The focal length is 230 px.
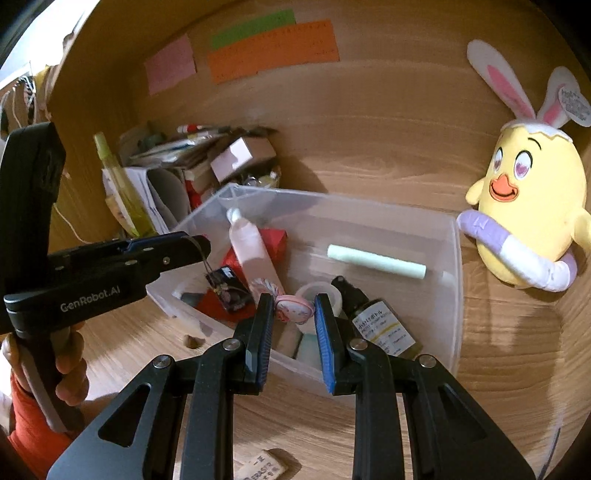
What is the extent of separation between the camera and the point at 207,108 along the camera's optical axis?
0.33 metres

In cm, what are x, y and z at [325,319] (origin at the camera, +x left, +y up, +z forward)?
(-1.5, -3.2, 9.4)

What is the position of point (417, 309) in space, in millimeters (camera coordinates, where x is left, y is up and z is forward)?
(-118, -60, 185)

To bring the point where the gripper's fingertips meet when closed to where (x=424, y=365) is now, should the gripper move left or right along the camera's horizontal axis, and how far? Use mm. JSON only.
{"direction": "right", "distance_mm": 45}

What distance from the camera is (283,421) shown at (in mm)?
135

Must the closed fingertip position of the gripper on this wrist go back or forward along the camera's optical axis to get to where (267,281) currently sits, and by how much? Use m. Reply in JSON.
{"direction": "forward", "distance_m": 0.073}

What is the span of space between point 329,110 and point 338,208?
157 mm

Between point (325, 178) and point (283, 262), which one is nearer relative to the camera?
point (283, 262)

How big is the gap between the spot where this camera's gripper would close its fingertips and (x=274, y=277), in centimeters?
8.2

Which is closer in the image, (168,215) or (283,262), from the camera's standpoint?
(283,262)

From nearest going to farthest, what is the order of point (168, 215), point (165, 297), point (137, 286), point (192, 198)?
point (137, 286)
point (165, 297)
point (168, 215)
point (192, 198)

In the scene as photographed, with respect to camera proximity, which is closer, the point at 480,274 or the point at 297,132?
the point at 480,274

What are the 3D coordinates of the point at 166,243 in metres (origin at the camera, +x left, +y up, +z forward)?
(0.081, 0.001, 0.132)

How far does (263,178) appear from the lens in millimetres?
313

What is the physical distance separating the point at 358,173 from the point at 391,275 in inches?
6.61

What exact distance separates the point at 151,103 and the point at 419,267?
564 millimetres

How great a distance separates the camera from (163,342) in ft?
0.67

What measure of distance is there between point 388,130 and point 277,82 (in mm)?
168

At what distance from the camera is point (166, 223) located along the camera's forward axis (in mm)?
308

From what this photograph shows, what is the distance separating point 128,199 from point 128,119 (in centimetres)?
25.1

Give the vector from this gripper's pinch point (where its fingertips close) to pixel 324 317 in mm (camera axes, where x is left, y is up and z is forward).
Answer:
(-14, 4, -33)

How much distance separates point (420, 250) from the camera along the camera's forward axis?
0.684 ft

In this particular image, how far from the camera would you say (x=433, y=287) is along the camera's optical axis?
19.5 cm

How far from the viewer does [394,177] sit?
11.65 inches

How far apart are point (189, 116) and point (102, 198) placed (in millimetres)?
263

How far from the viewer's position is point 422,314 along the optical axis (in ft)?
0.59

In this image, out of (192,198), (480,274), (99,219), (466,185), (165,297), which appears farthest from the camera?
(99,219)
